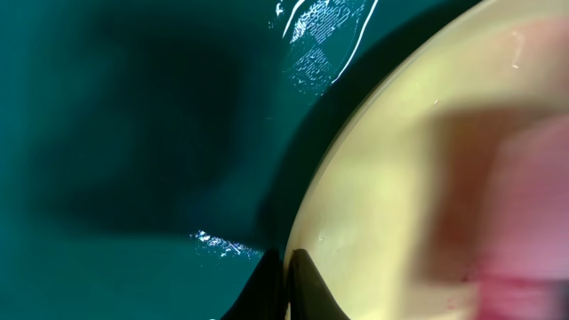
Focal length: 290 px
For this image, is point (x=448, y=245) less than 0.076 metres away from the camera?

nope

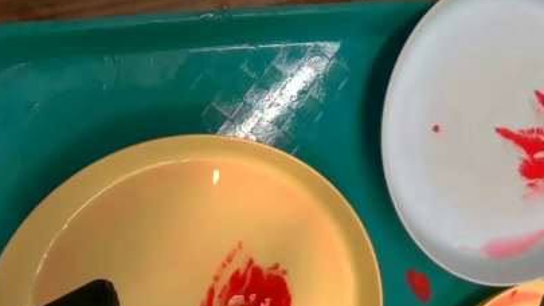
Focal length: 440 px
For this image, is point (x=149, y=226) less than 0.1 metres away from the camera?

nope

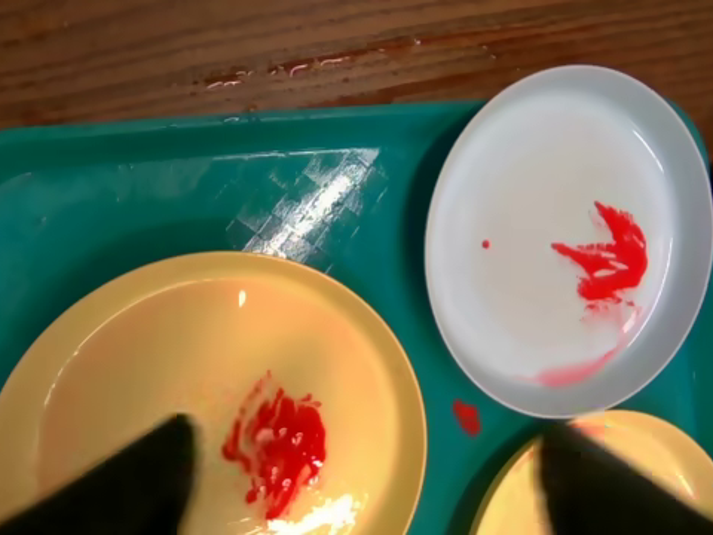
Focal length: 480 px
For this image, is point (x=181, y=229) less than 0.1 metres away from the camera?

nope

